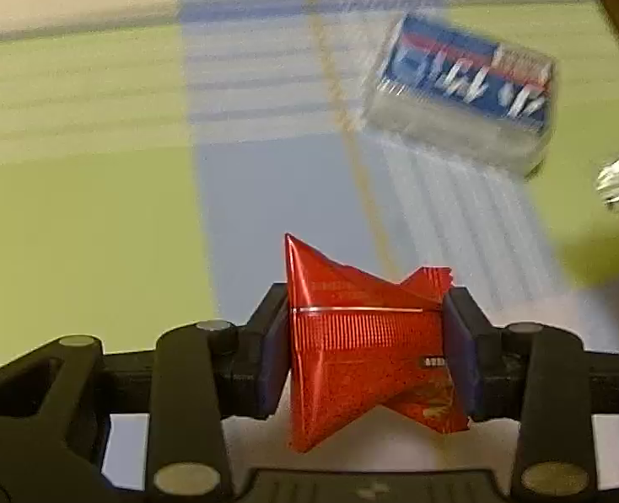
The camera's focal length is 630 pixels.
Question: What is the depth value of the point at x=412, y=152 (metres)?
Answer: Roughly 0.28 m.

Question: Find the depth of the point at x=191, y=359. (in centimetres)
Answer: Its depth is about 10 cm.

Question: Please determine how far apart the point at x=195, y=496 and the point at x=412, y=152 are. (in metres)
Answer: Estimated: 0.23 m.

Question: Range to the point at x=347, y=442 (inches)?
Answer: It's roughly 9 in from the lens.

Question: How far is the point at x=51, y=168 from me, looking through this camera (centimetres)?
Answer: Roughly 26 cm.

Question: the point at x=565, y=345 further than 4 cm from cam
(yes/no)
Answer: Yes.

